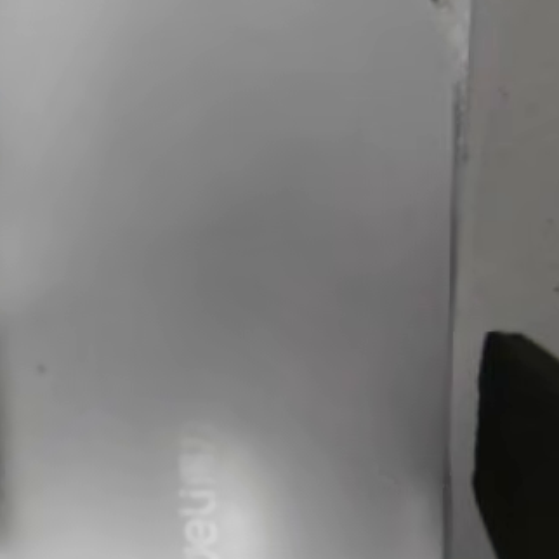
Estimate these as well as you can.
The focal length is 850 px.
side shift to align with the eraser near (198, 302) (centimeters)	left 0.4
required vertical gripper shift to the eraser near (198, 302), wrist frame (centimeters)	up 2.0
